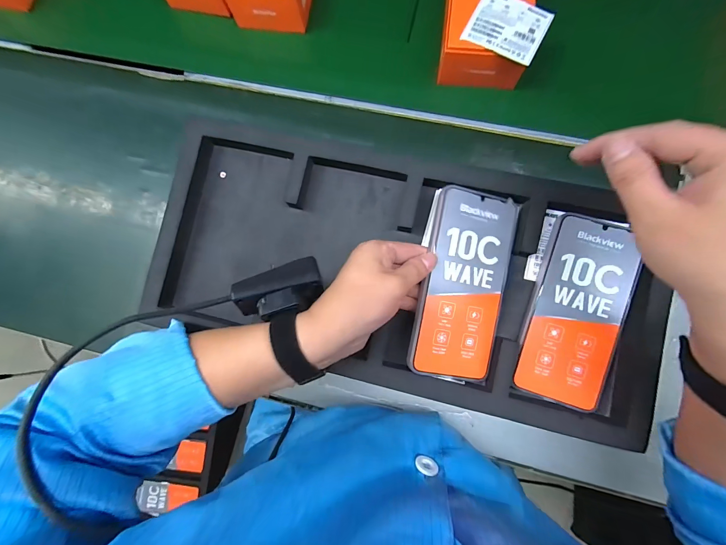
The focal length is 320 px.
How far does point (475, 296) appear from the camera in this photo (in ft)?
0.974

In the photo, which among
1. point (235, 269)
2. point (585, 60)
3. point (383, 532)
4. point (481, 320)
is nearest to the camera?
point (383, 532)

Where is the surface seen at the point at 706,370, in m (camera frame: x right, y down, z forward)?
(0.212, 0.060, 0.197)

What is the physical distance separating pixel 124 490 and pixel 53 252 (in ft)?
1.404

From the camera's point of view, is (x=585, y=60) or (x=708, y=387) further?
(x=585, y=60)

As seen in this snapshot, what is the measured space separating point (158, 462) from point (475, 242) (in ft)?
1.045

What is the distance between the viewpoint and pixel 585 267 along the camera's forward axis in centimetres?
29.8

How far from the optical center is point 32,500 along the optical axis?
0.177 metres

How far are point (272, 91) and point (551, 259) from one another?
0.409m

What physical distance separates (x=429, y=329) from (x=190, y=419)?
20.1cm

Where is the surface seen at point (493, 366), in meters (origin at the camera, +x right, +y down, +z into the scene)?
(0.124, 0.089, 0.301)

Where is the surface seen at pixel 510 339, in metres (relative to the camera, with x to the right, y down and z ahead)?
(0.143, 0.065, 0.308)

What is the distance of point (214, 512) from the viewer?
17.7 cm

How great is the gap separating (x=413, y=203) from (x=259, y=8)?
36.1 cm

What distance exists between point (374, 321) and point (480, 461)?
0.226 meters

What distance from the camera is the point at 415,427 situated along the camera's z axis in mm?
319

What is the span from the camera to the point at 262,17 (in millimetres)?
435

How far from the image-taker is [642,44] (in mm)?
486

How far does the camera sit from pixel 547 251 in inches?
12.18

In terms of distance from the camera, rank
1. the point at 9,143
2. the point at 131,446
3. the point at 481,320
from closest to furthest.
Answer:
the point at 131,446
the point at 481,320
the point at 9,143

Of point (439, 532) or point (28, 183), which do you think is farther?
point (28, 183)

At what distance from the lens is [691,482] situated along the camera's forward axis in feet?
0.747
